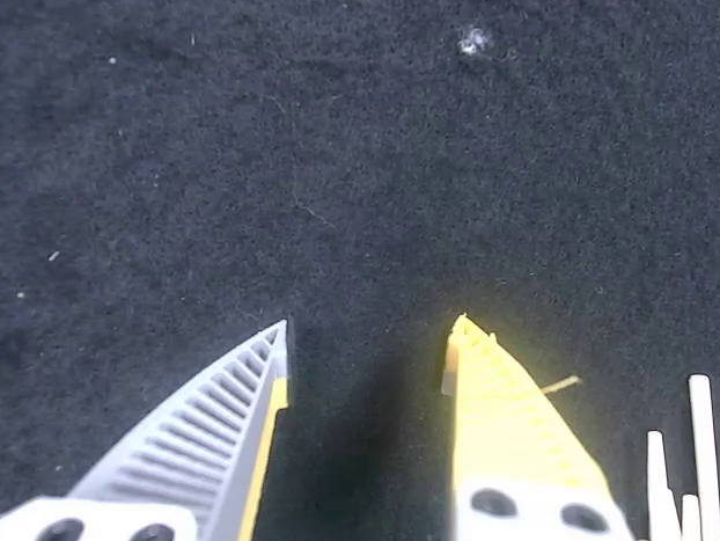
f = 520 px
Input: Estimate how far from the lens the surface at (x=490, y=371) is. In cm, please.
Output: Roughly 11.2 centimeters from the viewpoint.
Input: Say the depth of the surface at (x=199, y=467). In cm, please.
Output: Around 8.2 centimeters.
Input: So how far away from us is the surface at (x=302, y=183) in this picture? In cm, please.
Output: I'd estimate 14.3 centimeters.
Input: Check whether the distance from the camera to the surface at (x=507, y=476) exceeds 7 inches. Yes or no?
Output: No.
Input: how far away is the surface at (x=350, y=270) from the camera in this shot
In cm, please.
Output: 14.8 centimeters, roughly.
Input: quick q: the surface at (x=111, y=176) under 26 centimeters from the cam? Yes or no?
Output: Yes.
